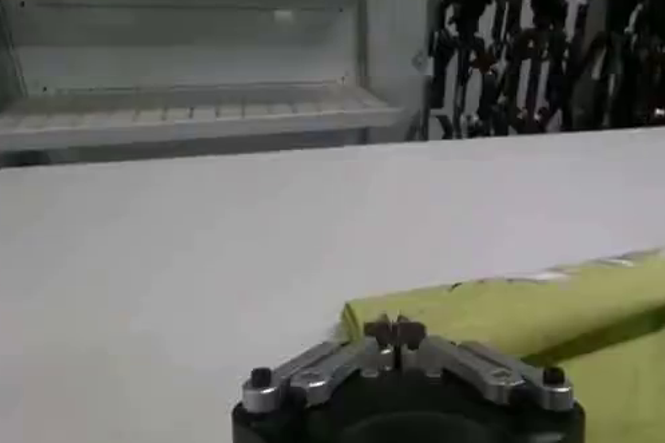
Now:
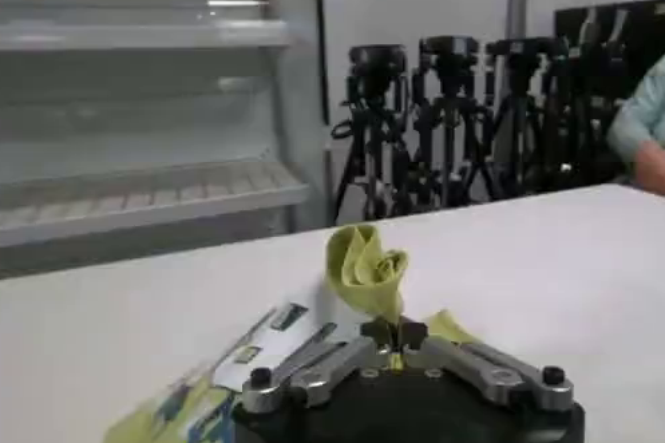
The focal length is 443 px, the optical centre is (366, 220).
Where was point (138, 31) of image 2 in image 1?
out of view
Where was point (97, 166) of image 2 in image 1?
[182, 78]
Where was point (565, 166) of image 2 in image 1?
[658, 111]
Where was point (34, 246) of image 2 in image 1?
[123, 154]
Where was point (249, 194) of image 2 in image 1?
[340, 113]
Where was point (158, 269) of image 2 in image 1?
[299, 161]
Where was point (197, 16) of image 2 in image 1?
out of view
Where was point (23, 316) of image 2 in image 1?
[190, 188]
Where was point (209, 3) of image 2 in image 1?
out of view
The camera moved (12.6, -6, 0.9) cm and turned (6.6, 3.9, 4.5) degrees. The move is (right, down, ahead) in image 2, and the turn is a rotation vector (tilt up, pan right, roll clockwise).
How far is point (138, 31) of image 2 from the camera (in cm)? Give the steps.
Match in image 1: out of view, so can't triangulate
Estimated depth ~ 85.4 cm
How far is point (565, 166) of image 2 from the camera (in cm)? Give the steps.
Match in image 1: (658, 111)
Lens distortion: small
With the camera's turn undone = (658, 111) rotated by (-6.6, -3.9, -4.5) degrees = (604, 147)
Parallax in x = 604 - 565 = 39 px
Pixels from centre = 604 - 366 = 238 px
Depth = (focal length * move right - pixels from centre * move ahead) / parallax = (443 * 12.6 - 238 * 0.9) / 39 = (5581.8 - 214.2) / 39 = 5367.6 / 39 = 137.6 cm
